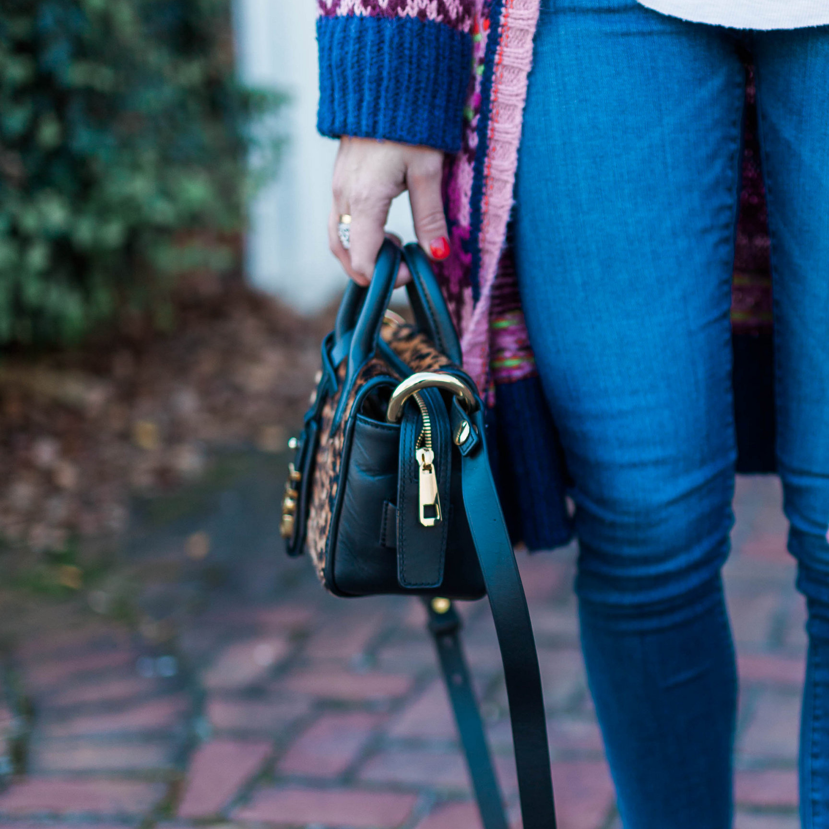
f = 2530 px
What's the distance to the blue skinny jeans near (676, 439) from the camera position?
Maybe 1.86 metres.
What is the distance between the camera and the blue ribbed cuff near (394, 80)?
The depth is 1.81 metres.
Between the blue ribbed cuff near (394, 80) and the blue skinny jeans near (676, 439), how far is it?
approx 0.33 metres
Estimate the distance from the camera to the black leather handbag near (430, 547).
Approximately 1.77 metres.
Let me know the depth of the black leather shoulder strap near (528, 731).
1.77 metres from the camera.
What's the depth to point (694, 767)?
Looks like 2.00 metres.
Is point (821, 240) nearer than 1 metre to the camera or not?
no
